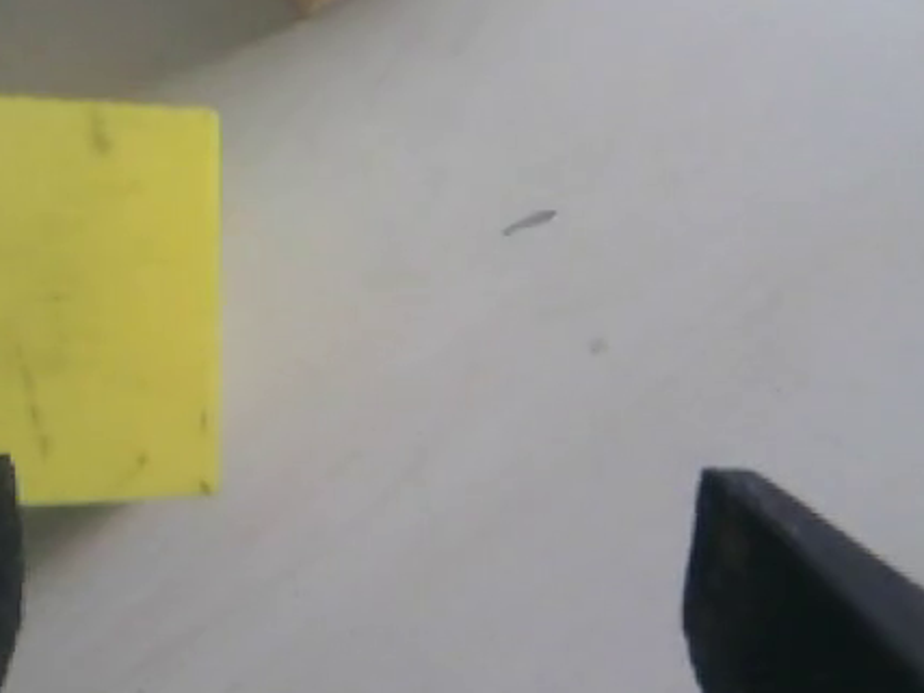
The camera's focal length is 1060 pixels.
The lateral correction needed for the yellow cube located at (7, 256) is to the left.
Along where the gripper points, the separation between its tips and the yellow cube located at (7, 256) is 2 in.
